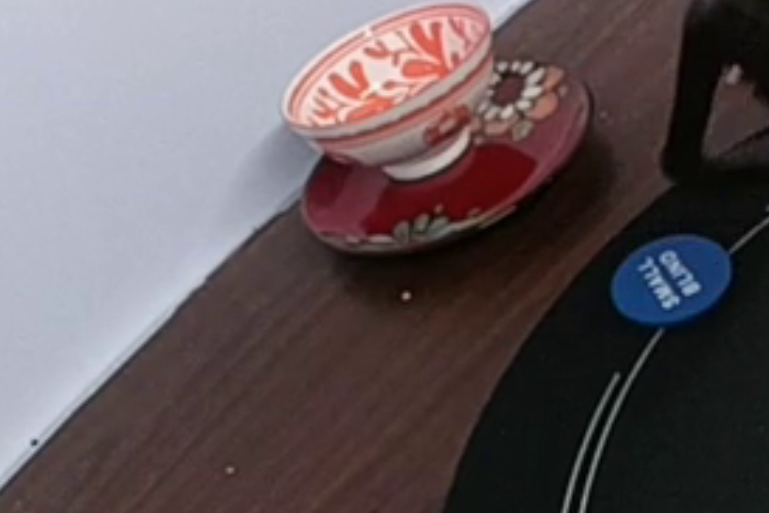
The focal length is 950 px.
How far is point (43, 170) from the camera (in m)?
0.455
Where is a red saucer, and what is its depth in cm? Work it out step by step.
Position in the image: (533, 119)
Edges: (322, 239), (588, 93)
Size in pixels = √((588 − 322)² + (239 − 93)²) = 303 px
Physical size ≈ 15.0 cm
Depth = focal length × physical size ÷ size in pixels = 950 × 15.0 ÷ 303 = 47.0 cm
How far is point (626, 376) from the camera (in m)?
0.345
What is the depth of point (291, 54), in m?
0.533
